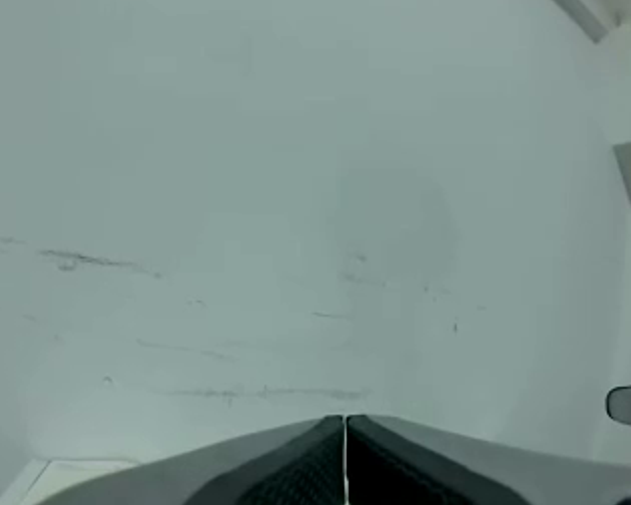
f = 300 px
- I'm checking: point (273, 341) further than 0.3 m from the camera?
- Yes.
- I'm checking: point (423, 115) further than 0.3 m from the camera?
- Yes.
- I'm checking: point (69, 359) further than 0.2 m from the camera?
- Yes.
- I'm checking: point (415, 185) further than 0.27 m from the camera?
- Yes.
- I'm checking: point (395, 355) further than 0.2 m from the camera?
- Yes.
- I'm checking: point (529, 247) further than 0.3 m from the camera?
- Yes.
